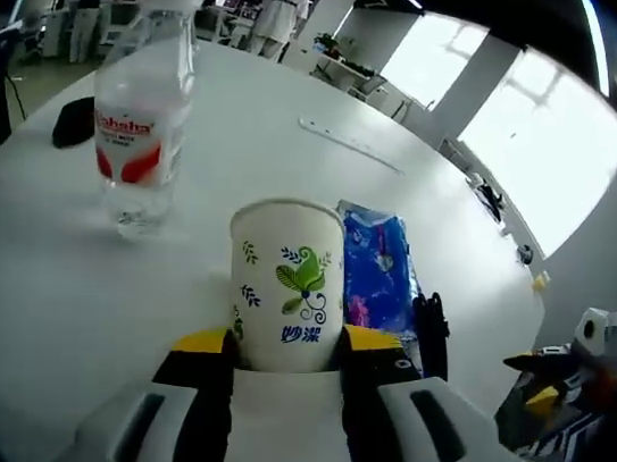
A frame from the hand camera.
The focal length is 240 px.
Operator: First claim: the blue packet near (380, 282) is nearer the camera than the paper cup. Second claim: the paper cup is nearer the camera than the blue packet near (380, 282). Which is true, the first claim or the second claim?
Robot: the second claim
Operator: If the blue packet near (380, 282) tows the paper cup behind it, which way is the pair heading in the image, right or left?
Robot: right
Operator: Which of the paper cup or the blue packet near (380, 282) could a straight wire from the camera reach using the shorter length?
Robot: the paper cup
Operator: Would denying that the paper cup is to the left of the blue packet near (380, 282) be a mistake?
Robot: yes
